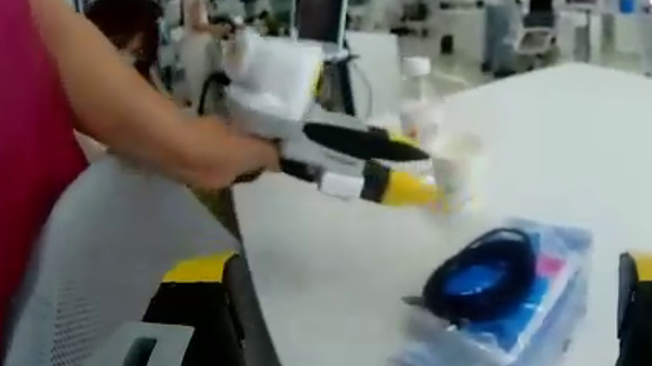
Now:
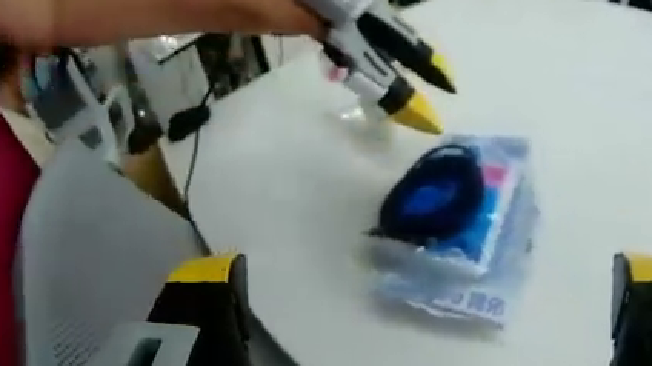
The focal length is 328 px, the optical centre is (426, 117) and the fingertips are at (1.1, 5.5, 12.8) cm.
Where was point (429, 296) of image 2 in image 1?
out of view
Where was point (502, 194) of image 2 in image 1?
[552, 286]
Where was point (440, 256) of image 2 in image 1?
[471, 338]
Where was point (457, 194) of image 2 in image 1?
[505, 279]
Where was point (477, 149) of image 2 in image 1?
[537, 237]
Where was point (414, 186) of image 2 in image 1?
[465, 264]
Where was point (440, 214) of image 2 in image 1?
[482, 296]
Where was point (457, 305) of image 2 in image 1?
out of view
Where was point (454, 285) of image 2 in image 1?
out of view
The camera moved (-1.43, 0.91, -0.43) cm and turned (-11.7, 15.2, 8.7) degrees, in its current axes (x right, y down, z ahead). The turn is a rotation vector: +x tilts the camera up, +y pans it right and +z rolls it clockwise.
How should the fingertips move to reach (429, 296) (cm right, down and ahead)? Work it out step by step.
Same point in image 1: out of view, so can't triangulate
Depth ~ 21.8 cm
Right of the camera ~ 0.3 cm
Down from the camera ~ 13.3 cm
From the fingertips = (right, down, depth) - fingertips = (0.3, 13.3, 21.8) - (1.1, 5.5, 12.8) = (-0.8, 7.8, 9.0) cm
Would the fingertips close on that exact spot? no
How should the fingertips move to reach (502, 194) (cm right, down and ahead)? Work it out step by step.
Same point in image 1: (552, 286)
Lens distortion: too large to triangulate
Depth ~ 29.3 cm
Right of the camera ~ 7.1 cm
Down from the camera ~ 7.2 cm
From the fingertips = (right, down, depth) - fingertips = (7.1, 7.2, 29.3) - (1.1, 5.5, 12.8) = (6.0, 1.7, 16.5) cm
Would the fingertips close on that exact spot? no
